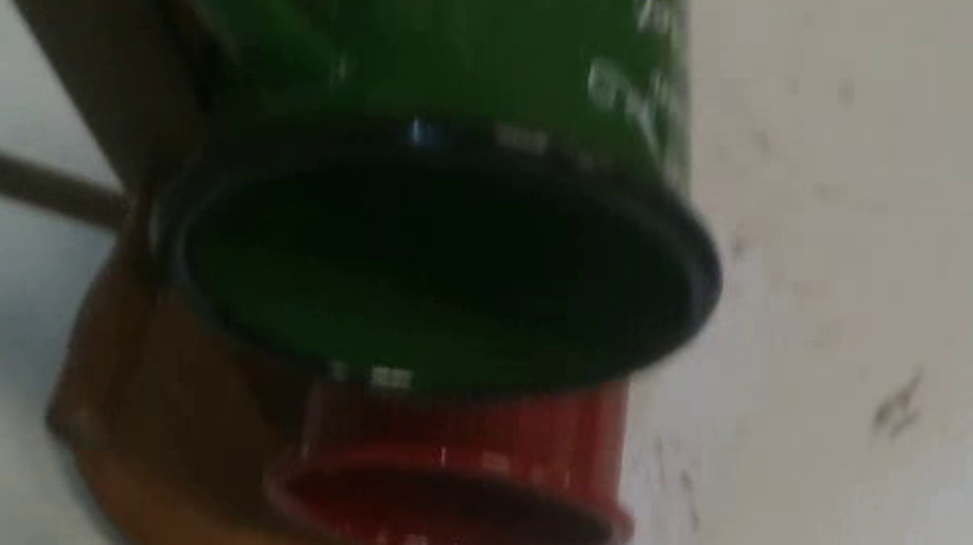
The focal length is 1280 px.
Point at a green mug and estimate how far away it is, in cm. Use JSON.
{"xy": [409, 241], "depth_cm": 23.7}
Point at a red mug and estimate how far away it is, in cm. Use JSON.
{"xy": [470, 453], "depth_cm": 28.7}
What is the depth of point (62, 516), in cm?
40.4
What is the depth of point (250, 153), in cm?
17.1
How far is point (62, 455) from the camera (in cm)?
40.9
